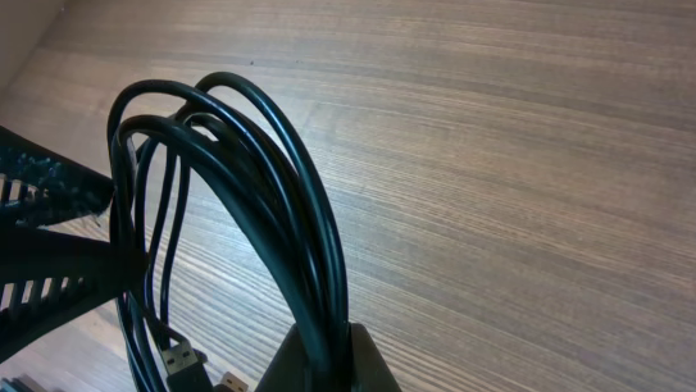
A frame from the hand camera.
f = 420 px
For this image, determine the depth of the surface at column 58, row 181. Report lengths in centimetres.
around 14.2 cm
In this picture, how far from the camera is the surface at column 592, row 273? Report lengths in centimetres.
around 37.3 cm
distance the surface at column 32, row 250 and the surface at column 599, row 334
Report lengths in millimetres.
around 398 mm
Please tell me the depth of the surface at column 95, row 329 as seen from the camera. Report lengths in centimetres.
around 49.1 cm
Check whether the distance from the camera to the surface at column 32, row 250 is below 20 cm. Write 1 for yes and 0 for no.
1
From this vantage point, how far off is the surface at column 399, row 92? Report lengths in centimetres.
around 49.9 cm
